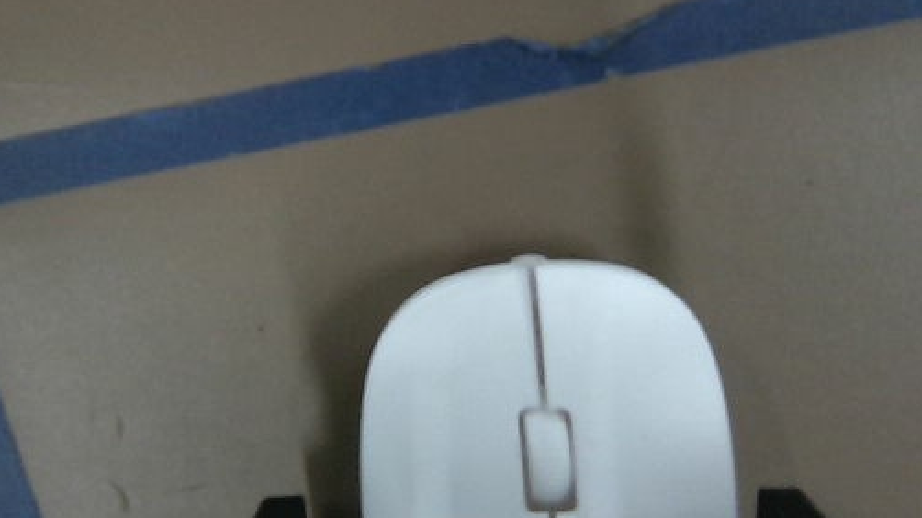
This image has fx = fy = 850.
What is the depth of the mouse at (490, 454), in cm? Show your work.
Physical span ~ 5.6 cm
Opposite edges: (360, 454), (731, 454)
Span in pixels = 731 - 360 = 371 px
Depth = focal length * physical span / span in pixels = 850 * 5.6 / 371 = 12.8 cm
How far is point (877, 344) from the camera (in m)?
0.146
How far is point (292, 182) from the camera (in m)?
0.139
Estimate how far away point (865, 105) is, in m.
0.137
